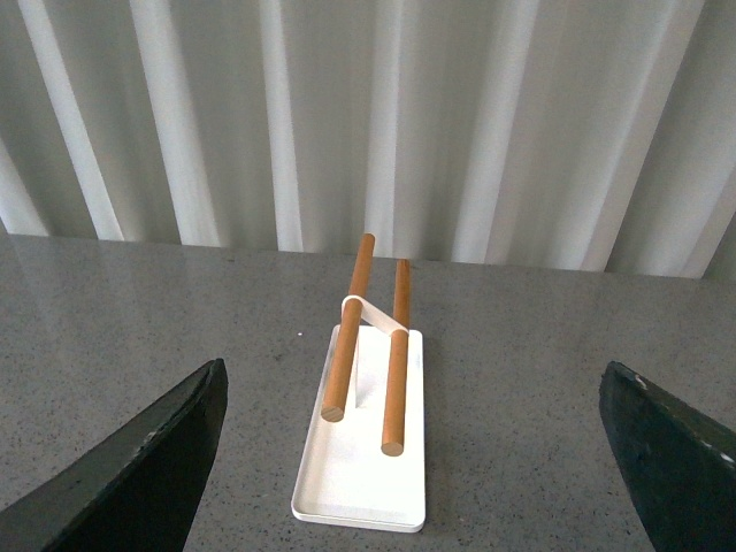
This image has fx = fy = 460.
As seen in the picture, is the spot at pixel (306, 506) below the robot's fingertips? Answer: Yes.
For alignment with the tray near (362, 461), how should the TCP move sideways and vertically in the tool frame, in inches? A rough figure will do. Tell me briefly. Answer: 0 in left and 10 in down, roughly.
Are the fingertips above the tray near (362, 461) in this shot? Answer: Yes.
